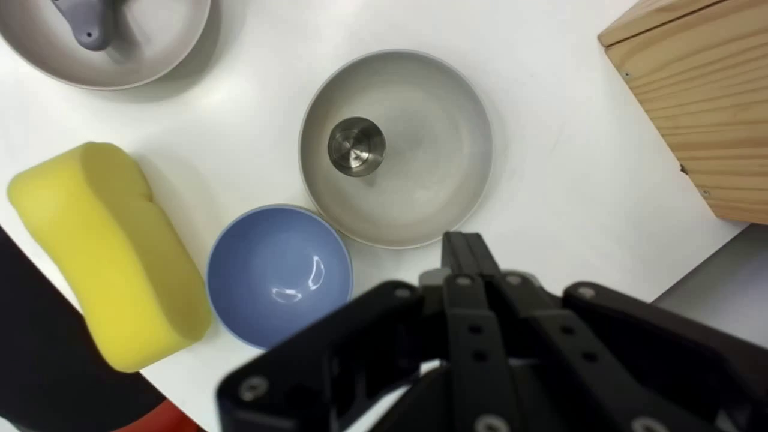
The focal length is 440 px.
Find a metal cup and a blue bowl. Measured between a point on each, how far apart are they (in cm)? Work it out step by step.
Metal cup: pixel (356, 147), depth ~ 44.8 cm
Blue bowl: pixel (276, 276), depth ~ 51.3 cm
Gap across the image ~ 17.1 cm
Depth gap = 51.3 - 44.8 = 6.5 cm
Total distance = sqrt(gap across the image**2 + depth gap**2) = sqrt(17.1**2 + 6.5**2) = 18.3 cm
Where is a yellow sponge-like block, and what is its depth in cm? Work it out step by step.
Position in the image: (89, 239)
Opposite edges: (57, 155), (175, 352)
Size in the image = sqrt((175 - 57)**2 + (352 - 155)**2) = 230 px
Actual size ~ 21.1 cm
Depth = focal length * actual size / size in the image = 440 * 21.1 / 230 = 40.4 cm
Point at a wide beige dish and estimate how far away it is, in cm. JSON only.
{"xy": [437, 150], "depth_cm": 53.8}
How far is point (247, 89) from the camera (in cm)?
50.7
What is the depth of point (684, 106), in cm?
50.3
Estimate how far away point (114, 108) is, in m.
0.495
